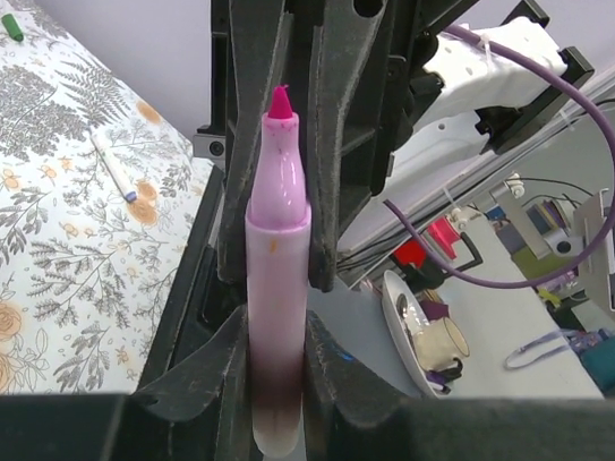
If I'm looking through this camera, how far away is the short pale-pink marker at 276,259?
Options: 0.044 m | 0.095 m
0.095 m
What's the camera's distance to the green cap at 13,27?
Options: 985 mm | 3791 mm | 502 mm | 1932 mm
502 mm
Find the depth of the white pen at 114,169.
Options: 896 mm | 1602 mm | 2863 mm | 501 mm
501 mm
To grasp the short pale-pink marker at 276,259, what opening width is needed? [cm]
1.4 cm.
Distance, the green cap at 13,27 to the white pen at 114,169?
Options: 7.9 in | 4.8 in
7.9 in
